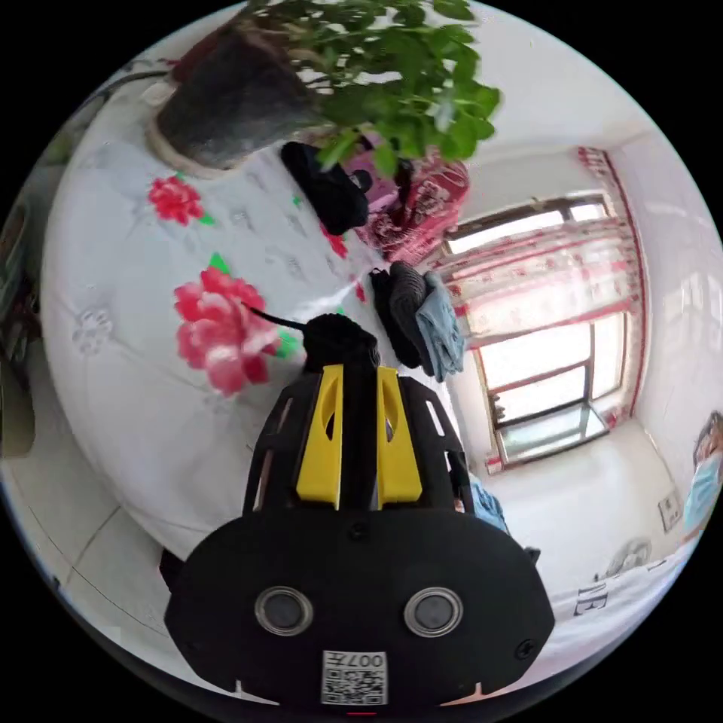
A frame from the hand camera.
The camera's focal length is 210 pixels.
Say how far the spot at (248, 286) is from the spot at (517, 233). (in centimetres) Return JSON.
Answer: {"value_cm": 202.0}
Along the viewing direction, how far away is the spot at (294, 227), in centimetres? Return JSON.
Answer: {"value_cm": 34.1}
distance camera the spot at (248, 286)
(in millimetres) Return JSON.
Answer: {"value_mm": 224}
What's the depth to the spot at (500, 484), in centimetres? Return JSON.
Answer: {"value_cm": 220.4}
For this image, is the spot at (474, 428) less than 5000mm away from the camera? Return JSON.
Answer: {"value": true}
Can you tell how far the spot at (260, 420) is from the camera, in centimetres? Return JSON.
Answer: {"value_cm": 19.5}
